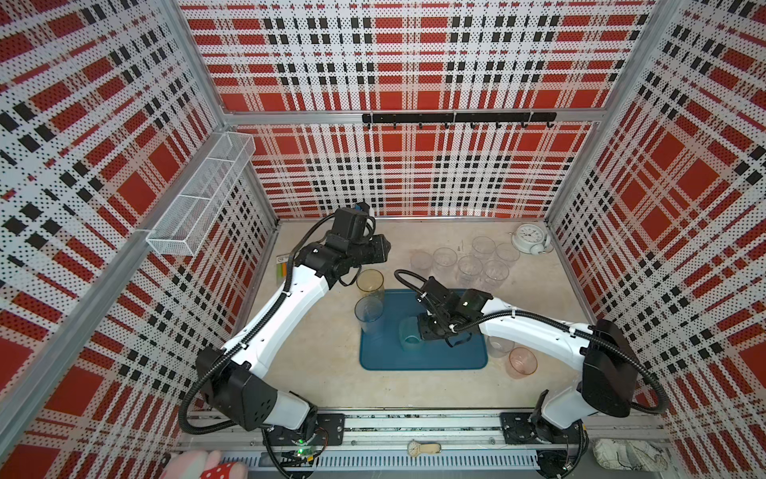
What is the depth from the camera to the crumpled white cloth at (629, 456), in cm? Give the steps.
True size ≈ 16.8 cm
Edges: (592, 456), (666, 456)
Apparent size = 666 - 592 = 74 px
Focal length ≈ 290 px
Depth = focal length · true size / apparent size = 290 · 16.8 / 74 = 65.8 cm
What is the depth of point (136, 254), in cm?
59.3
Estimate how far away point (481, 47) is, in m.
0.784
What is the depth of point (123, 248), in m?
0.591
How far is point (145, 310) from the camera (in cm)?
65.0
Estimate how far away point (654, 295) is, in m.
0.773
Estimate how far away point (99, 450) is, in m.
0.550
